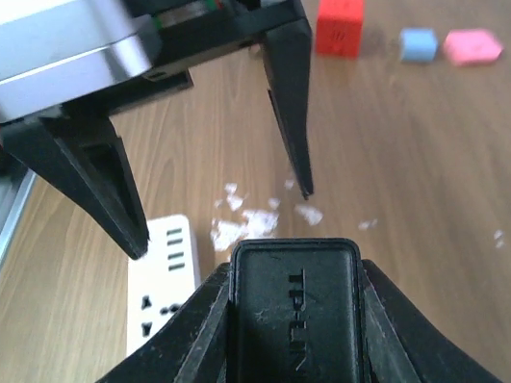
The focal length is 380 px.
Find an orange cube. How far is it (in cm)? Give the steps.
Pixel: (342, 12)
Edges: (317, 22), (360, 27)
Apparent span = sqrt((360 - 317)^2 + (27 - 22)^2) = 43 px
True span: about 5.5 cm
Depth = focal length * true span / apparent span = 380 * 5.5 / 43 = 48.6 cm
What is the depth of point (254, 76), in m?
0.488
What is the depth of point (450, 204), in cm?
36.7
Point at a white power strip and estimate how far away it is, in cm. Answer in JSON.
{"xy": [164, 277], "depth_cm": 28.5}
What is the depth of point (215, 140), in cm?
41.5
